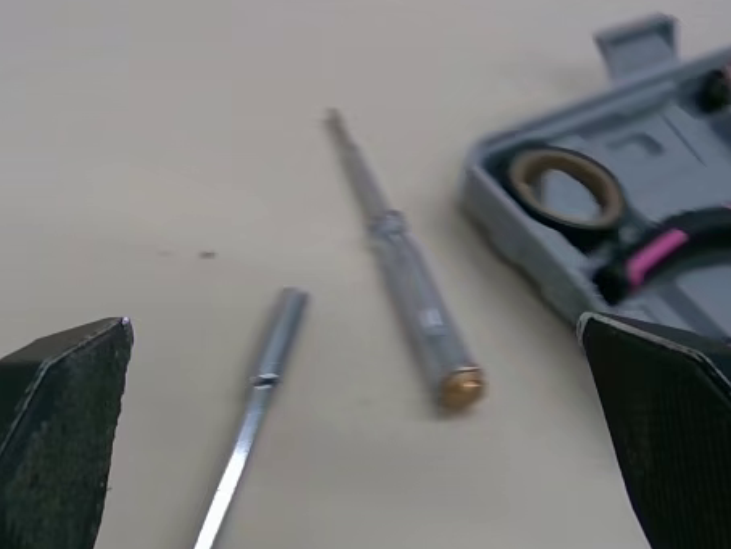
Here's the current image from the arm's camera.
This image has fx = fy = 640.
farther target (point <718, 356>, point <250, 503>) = point <250, 503>
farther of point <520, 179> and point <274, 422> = point <520, 179>
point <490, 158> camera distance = 239 millimeters
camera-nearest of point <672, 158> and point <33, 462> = point <33, 462>
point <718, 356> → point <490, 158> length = 174 millimeters
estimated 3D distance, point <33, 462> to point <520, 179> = 195 millimeters
